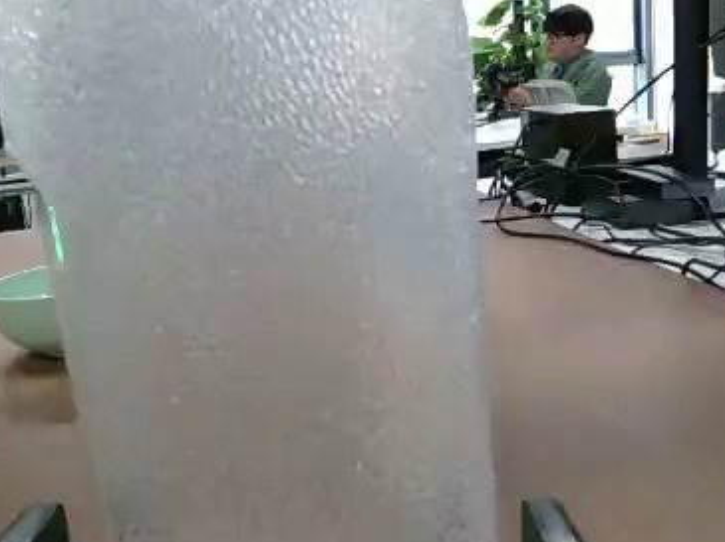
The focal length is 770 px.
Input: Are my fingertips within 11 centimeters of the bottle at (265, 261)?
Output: yes
